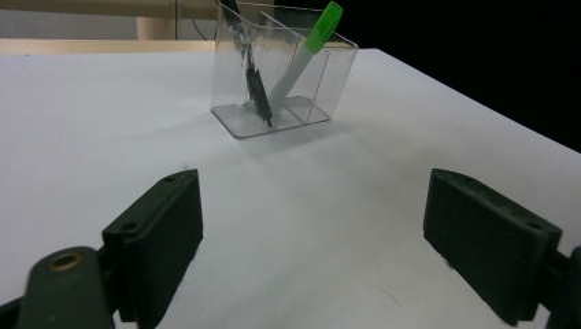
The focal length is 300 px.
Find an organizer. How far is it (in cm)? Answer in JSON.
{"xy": [259, 43], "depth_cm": 22.0}
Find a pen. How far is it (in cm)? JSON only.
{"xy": [319, 36], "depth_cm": 25.0}
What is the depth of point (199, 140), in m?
0.255
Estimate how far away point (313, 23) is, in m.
0.309
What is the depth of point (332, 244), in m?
0.201
